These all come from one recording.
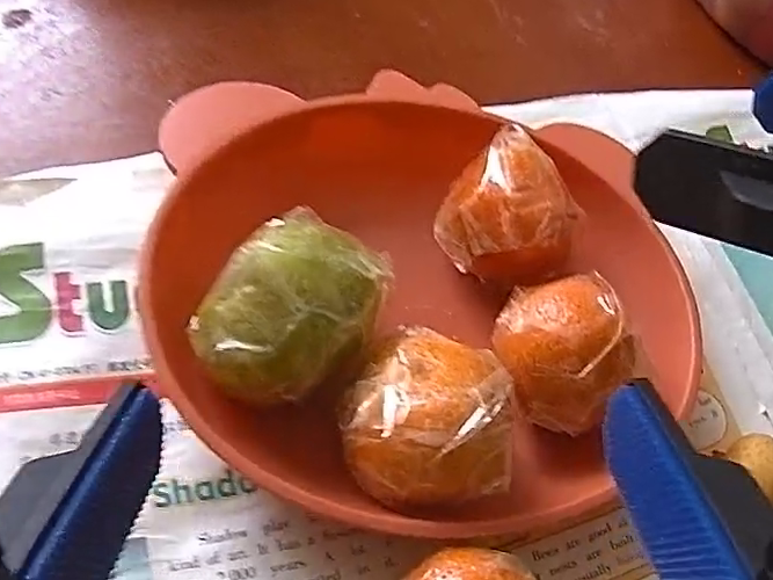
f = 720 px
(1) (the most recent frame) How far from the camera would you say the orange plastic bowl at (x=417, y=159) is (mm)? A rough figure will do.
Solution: 232 mm
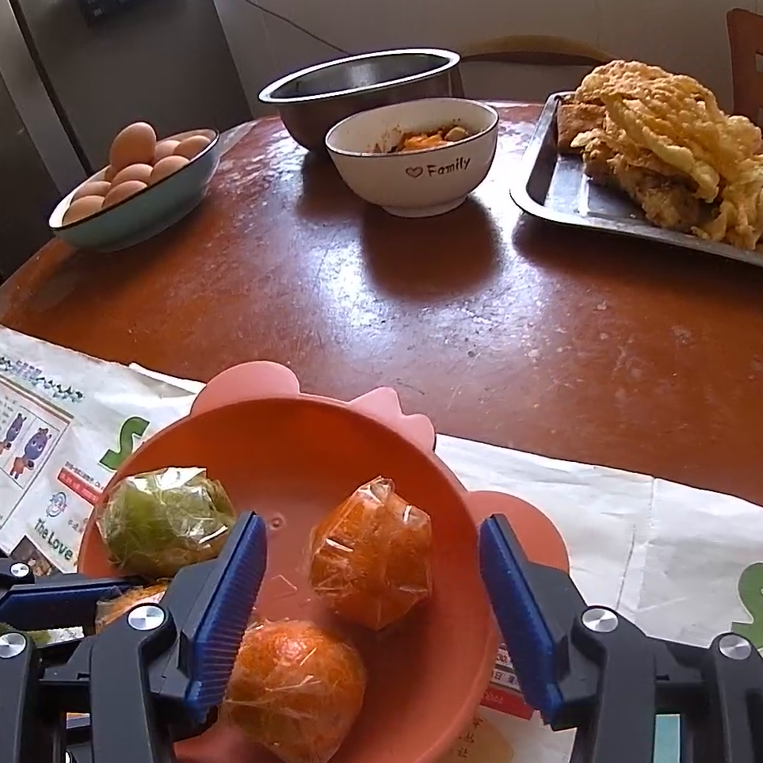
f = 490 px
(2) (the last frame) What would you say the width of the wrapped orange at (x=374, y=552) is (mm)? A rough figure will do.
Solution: 38 mm
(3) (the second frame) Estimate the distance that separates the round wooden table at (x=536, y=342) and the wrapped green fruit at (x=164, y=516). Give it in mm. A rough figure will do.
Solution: 174 mm
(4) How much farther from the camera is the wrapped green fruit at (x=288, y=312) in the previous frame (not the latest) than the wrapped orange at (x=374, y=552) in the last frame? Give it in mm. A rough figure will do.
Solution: 30 mm
